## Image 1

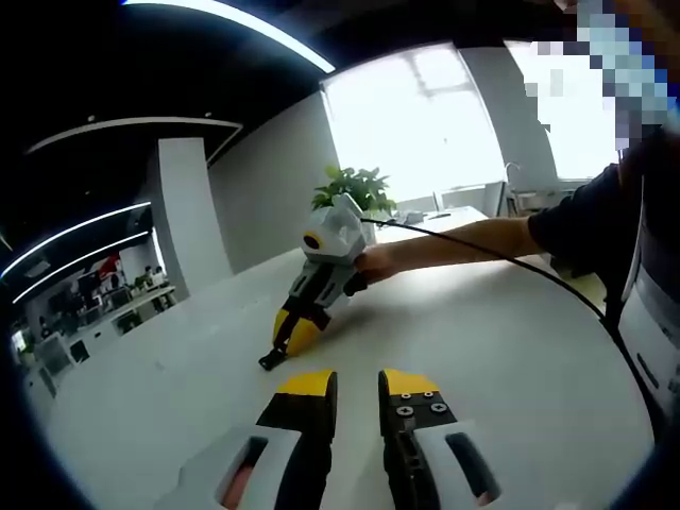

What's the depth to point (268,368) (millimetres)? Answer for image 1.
Roughly 214 millimeters from the viewpoint.
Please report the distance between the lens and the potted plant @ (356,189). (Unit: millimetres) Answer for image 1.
Depth: 943 millimeters.
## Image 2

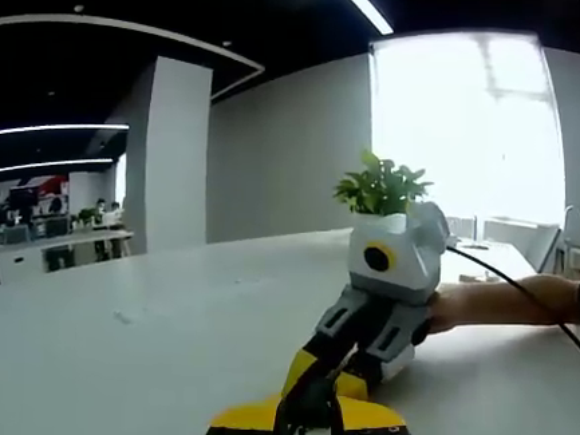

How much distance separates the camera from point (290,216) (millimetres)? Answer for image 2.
Looks like 3274 millimeters.
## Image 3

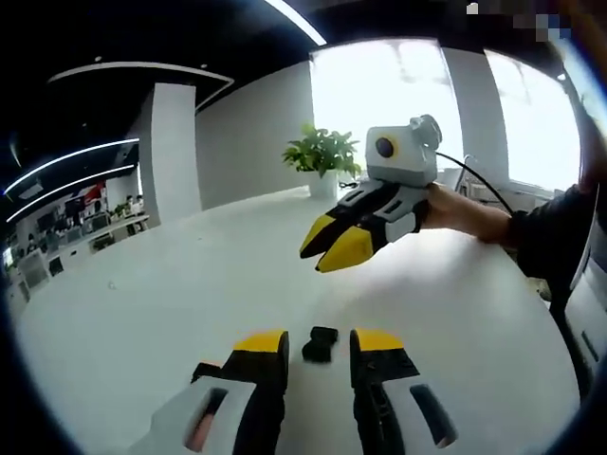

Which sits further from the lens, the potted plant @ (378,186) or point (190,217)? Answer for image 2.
point (190,217)
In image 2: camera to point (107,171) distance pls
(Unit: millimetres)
The depth is 4515 millimeters.
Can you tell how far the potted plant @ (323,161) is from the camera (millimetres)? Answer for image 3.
876 millimeters, roughly.
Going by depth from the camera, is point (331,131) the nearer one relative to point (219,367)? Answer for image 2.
No.
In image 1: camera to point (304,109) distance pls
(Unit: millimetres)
Close to 2451 millimeters.
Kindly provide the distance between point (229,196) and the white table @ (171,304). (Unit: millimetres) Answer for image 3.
My estimate is 3449 millimeters.
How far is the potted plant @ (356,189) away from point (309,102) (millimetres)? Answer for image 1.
About 2418 millimeters, straight-line.
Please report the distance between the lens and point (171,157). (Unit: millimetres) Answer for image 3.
Somewhere near 2285 millimeters.
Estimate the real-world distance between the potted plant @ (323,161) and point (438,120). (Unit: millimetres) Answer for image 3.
Estimated: 1972 millimeters.
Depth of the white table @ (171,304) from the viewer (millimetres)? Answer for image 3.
About 165 millimeters.
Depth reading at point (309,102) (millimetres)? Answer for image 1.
The camera is 2392 millimeters from point (309,102).
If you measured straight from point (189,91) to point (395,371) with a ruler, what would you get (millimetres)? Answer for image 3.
It comes to 3835 millimeters.
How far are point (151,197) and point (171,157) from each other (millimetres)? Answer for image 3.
Estimated: 673 millimeters.
